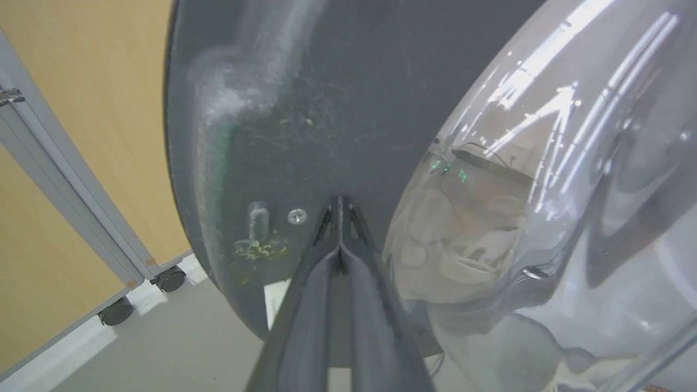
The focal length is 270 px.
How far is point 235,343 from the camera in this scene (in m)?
0.581

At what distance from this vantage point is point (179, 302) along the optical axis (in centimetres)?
67.6

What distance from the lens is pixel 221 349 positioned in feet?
1.872

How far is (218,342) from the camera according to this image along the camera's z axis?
58.4 centimetres

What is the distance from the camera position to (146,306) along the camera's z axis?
0.656 meters

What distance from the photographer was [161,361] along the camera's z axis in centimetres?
55.4

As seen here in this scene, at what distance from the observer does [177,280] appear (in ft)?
2.311

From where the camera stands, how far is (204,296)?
68.5 centimetres
